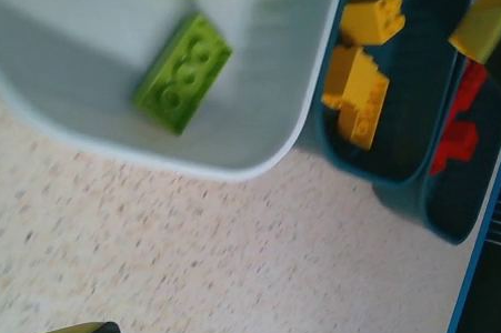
> How much jaw opening does the green brick at column 183, row 72 require?
3 cm
> When you look at this photo, can you tell me which of the two, the white tray or the red bricks at column 454, row 139, is positioned farther away from the camera that took it?
The red bricks are more distant.
> Could you work out the distance between the red bricks at column 454, row 139 and the white tray at column 239, row 160?
32 cm
